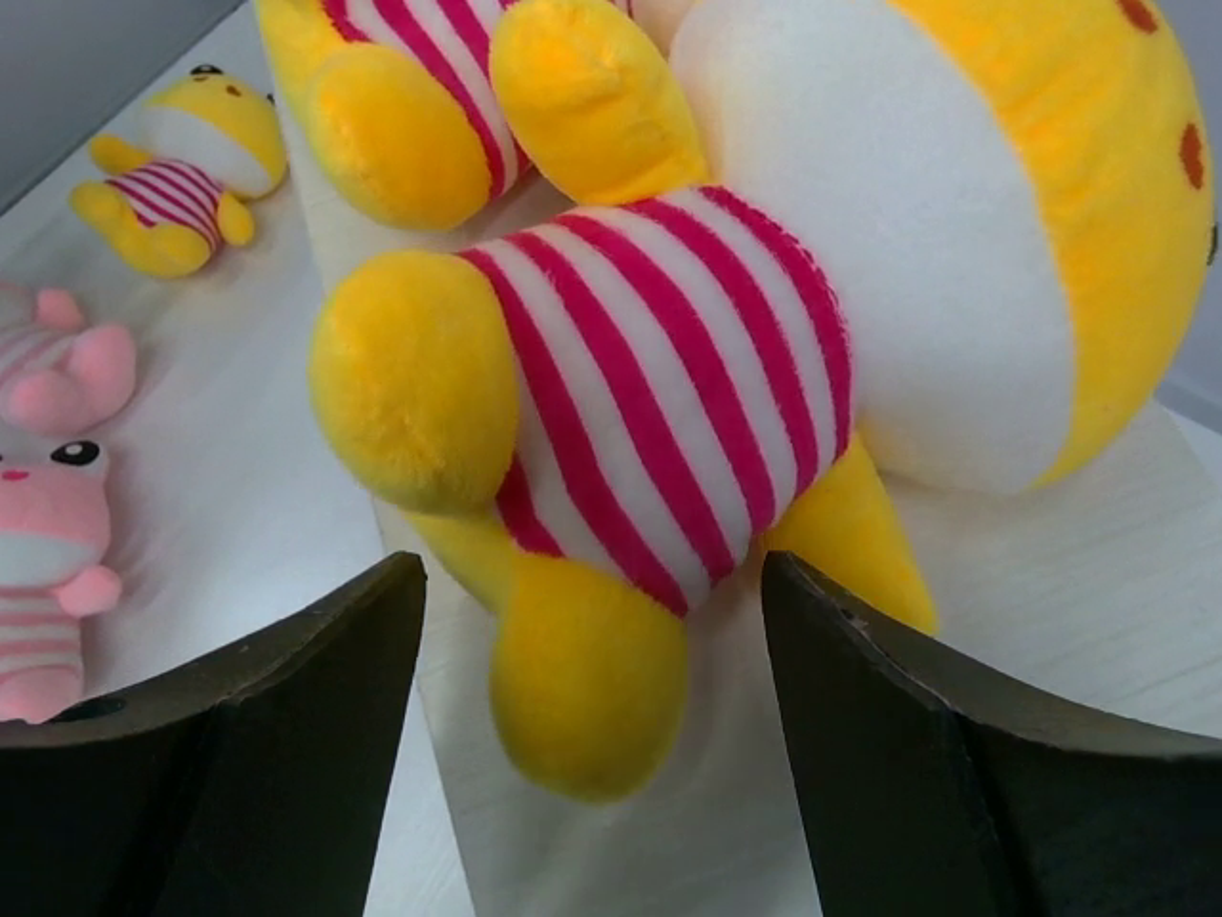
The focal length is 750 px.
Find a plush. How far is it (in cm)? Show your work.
Pixel: (210, 153)
Opposite edges: (141, 111), (241, 246)
Size in the image = √((241 - 141)² + (246 - 111)²) = 168 px
Real size ≈ 13.3 cm
Depth = focal length × real size / size in the image = 750 × 13.3 / 168 = 59.4 cm
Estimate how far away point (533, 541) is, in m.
0.13
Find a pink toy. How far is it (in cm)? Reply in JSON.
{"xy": [65, 371], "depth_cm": 53.0}
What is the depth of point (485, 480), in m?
0.12
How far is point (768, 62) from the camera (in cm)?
13.2
